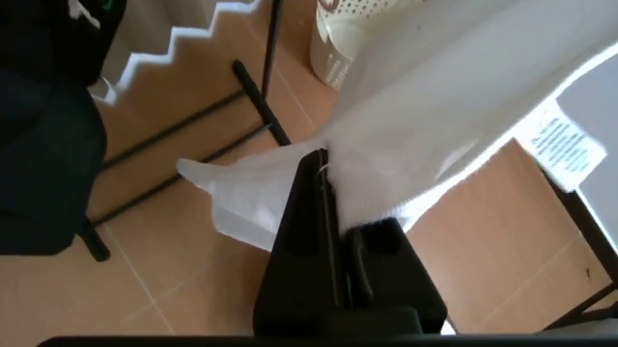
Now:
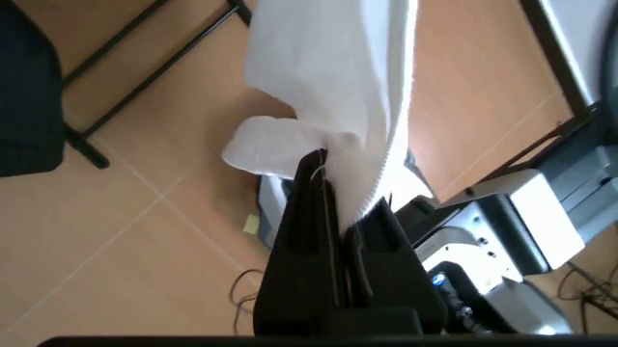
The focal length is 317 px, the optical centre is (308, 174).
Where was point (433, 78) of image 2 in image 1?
[451, 210]
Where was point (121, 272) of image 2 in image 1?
out of view
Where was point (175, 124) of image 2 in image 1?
[189, 225]
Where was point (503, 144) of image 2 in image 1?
[530, 287]
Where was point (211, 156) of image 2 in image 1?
[219, 263]
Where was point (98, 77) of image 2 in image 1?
[128, 170]
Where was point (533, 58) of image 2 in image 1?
[549, 202]
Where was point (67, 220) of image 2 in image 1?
[41, 315]
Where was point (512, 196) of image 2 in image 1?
out of view
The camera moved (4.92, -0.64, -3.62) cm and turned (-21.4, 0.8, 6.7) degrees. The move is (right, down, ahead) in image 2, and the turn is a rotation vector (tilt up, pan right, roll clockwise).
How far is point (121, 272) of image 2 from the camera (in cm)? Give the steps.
Match in image 1: out of view, so can't triangulate
Depth ≈ 126.6 cm
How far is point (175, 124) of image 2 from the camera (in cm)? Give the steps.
Match in image 1: (189, 225)
Lens distortion: small
Without the rotation = (189, 225) rotated by (21.4, -0.8, -6.7) degrees = (183, 119)
Parallax in x = 183 - 175 = 8 px, too small to triangulate
Depth ≈ 121.2 cm
